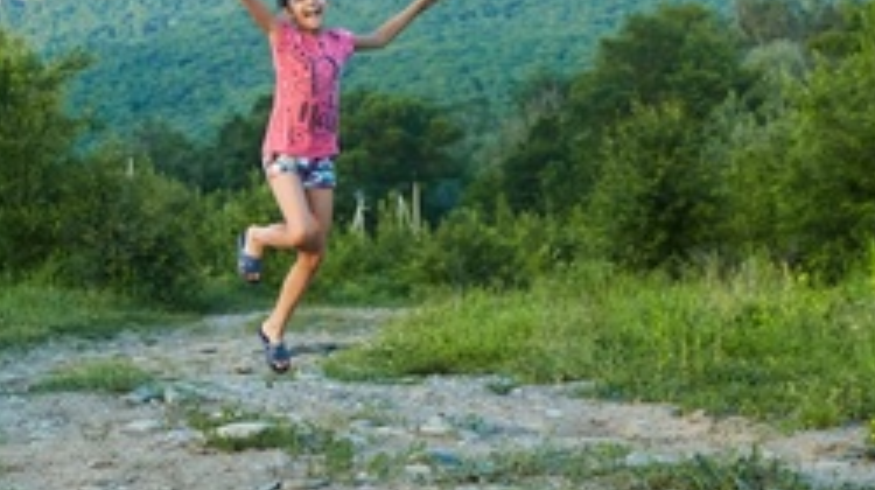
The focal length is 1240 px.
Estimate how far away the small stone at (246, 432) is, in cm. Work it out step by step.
Edge pixels: (213, 430), (270, 430)
True size ≈ 22.8 cm
Size in pixels = 270 - 213 = 57 px
Distance from the camera = focal length × true size / size in pixels = 1240 × 22.8 / 57 = 496.0 cm
